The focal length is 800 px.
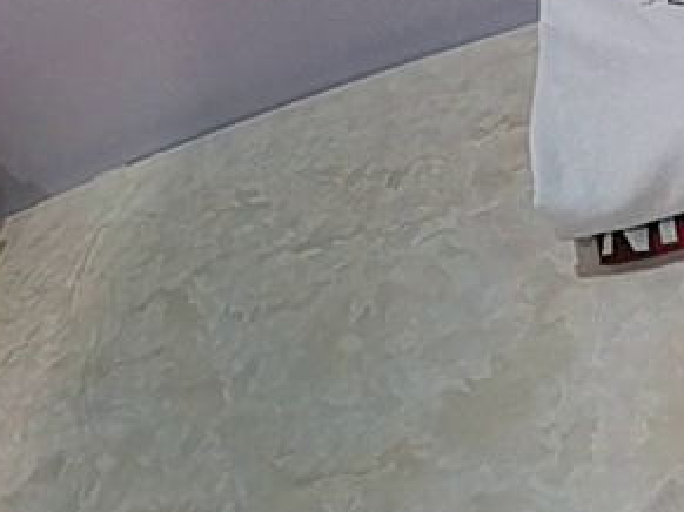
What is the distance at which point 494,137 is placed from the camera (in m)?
0.51

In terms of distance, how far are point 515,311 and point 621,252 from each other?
61mm

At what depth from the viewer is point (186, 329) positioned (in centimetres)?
52.6

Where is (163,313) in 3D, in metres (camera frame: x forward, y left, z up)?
(0.551, 0.125, -0.040)

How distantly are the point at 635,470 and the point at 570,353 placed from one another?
73 mm

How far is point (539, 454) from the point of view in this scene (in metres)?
0.34

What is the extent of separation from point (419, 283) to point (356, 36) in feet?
0.90

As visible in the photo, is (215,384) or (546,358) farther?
(215,384)

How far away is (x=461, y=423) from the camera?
0.37 meters

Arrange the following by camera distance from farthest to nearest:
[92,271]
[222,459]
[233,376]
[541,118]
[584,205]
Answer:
[92,271]
[233,376]
[222,459]
[541,118]
[584,205]

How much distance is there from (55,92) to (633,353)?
59.5cm

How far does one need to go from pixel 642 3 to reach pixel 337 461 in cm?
29.7

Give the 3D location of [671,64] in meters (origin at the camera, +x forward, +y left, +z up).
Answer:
(0.360, -0.159, 0.094)

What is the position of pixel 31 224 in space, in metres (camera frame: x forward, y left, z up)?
(0.786, 0.319, 0.037)

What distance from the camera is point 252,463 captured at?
0.41 m

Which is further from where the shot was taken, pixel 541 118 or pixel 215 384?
pixel 215 384

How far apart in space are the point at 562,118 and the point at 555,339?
10.9 cm

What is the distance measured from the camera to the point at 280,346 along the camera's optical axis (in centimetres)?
46.7

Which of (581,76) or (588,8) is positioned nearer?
(581,76)

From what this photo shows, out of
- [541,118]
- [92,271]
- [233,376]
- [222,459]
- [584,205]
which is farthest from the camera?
[92,271]

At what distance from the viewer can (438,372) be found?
39.6 cm

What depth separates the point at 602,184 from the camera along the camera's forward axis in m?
0.36

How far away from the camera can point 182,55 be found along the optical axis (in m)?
0.68
